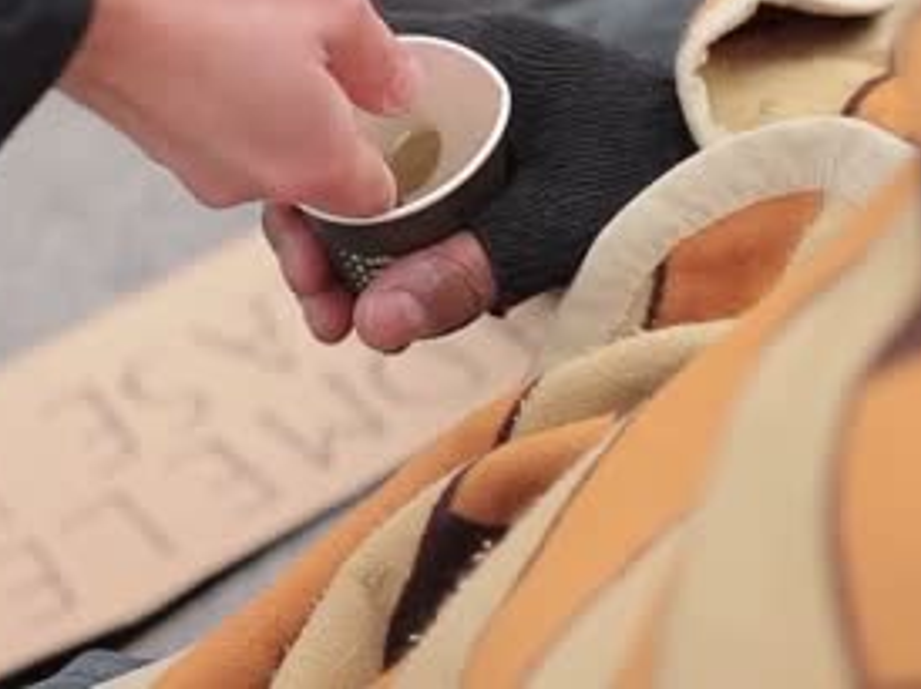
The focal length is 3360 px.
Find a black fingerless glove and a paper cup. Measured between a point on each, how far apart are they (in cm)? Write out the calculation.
Black fingerless glove: at (563, 139), depth ≈ 114.7 cm
Paper cup: at (448, 176), depth ≈ 114.7 cm
Gap in the image plane ≈ 4.1 cm
Depth gap = 114.7 - 114.7 = 0.0 cm
Distance = sqrt(gap in the image plane^2 + depth gap^2) = sqrt(4.1^2 + 0.0^2) = 4.1 cm
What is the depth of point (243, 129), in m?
0.968
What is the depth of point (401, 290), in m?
1.121
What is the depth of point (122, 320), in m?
1.439
